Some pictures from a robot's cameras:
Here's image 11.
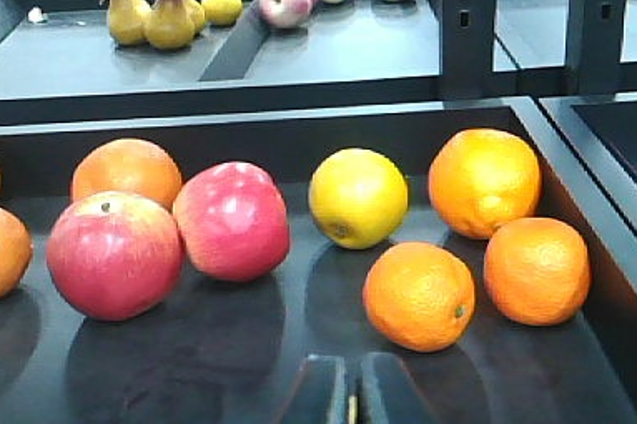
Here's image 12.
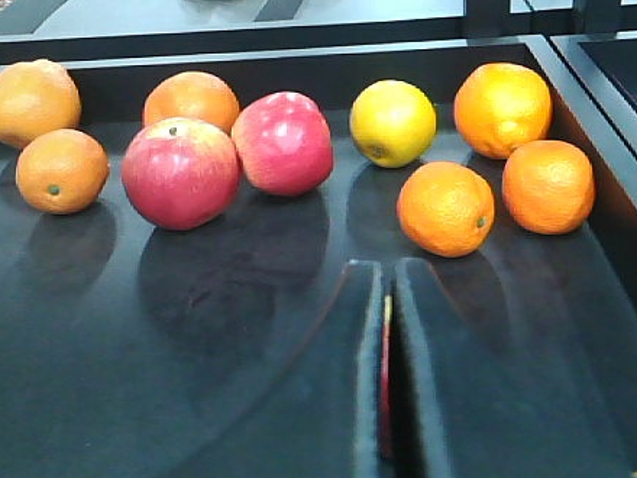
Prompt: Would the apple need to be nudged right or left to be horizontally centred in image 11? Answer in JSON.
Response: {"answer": "right"}

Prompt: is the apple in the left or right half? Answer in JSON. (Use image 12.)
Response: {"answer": "left"}

